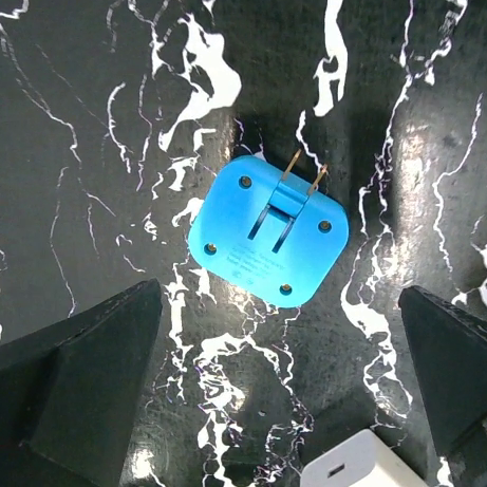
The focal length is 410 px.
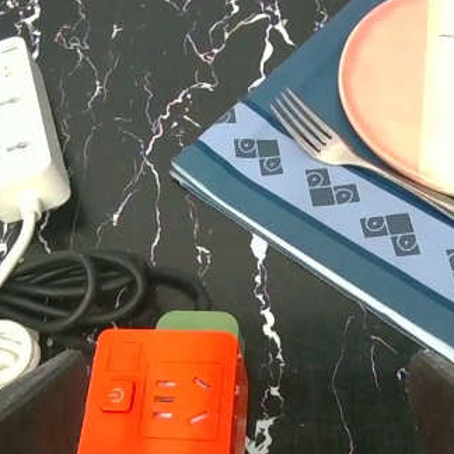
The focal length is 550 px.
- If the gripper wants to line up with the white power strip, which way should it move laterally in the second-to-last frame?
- right
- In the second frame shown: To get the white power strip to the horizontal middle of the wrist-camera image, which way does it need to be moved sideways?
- right
